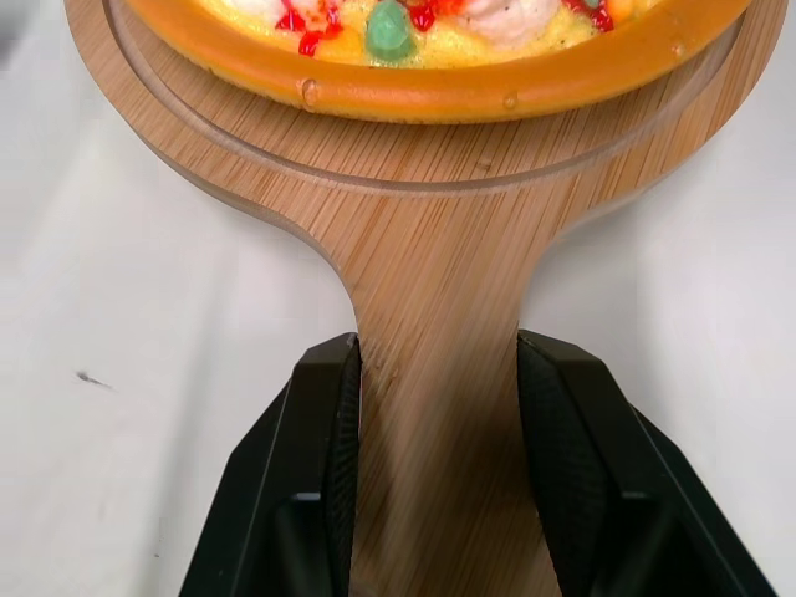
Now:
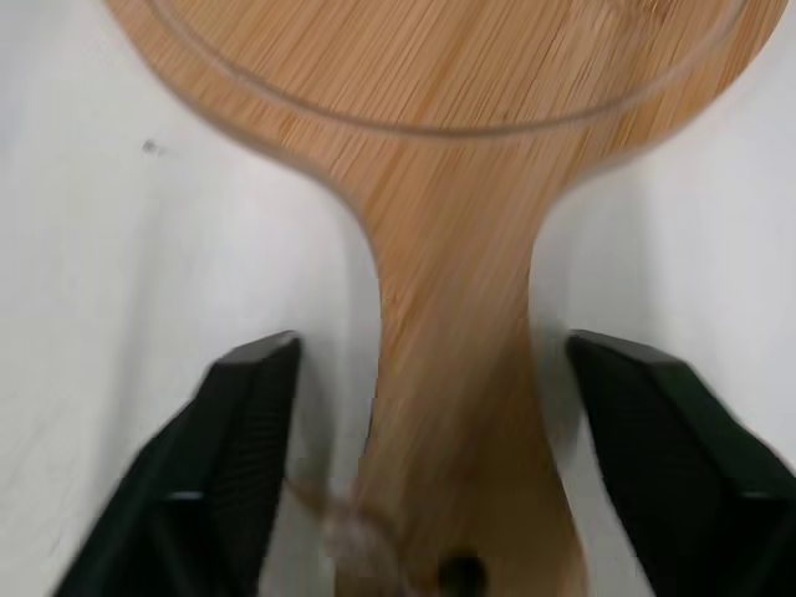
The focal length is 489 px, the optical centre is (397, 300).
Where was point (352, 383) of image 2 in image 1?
out of view
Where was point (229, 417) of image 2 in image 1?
on the gripper
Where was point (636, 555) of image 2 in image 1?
on the gripper
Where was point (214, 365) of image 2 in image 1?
on the gripper
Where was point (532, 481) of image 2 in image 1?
moved
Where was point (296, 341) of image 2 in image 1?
on the gripper
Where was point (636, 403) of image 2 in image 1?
on the gripper
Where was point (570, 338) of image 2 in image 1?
on the gripper
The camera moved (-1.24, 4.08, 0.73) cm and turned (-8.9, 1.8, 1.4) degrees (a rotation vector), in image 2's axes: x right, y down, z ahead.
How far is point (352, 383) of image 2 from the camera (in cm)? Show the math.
Same point in image 1: out of view, so can't triangulate
Estimated depth ≈ 9.7 cm
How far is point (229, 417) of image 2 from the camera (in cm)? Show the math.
Same point in image 1: it moves with the camera, so can't triangulate
Estimated depth ≈ 6.7 cm
